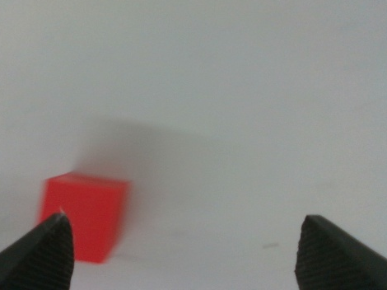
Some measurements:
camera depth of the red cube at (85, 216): 0.214 metres
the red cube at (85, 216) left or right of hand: left
